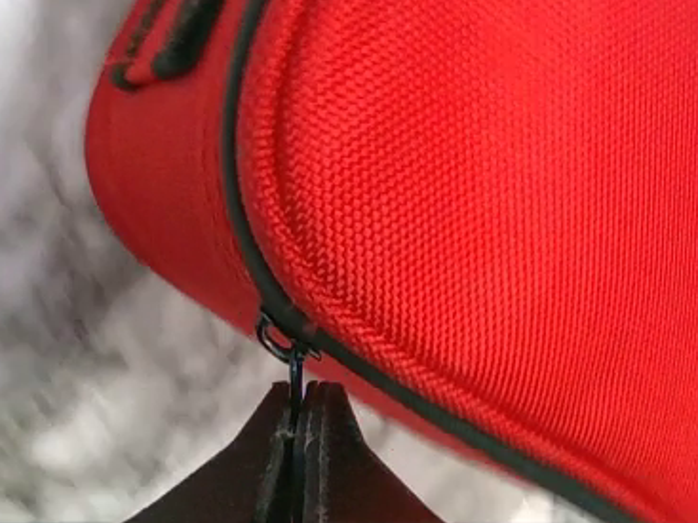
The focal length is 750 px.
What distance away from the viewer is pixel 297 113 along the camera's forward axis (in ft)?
0.376

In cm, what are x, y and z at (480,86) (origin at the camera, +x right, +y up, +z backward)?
(2.4, 3.1, -13.7)

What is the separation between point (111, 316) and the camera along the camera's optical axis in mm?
193

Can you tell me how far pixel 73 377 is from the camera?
0.617 ft

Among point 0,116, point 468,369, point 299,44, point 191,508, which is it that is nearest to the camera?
point 191,508

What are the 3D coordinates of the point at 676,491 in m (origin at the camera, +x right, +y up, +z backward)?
(0.084, -0.059, -0.188)

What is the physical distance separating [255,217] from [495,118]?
5.3cm

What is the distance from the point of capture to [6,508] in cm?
18.2

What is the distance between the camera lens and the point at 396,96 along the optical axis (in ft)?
0.412

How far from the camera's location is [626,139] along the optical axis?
0.165 metres

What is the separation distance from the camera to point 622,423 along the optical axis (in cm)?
17.2

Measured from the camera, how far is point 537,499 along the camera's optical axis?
298 mm

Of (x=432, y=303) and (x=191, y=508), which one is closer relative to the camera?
(x=191, y=508)

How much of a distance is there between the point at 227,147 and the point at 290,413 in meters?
0.044

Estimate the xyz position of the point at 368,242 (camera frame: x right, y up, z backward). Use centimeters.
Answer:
(0.3, 0.3, -12.4)

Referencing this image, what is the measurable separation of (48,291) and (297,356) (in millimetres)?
85

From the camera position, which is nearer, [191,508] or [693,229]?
[191,508]

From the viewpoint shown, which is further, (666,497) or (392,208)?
(666,497)

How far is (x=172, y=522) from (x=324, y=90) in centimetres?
6.8

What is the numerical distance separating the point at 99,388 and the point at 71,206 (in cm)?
4.8

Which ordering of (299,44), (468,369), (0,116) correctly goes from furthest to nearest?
(0,116), (468,369), (299,44)

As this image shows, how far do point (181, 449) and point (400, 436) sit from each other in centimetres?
8.0

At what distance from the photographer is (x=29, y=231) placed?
0.179m
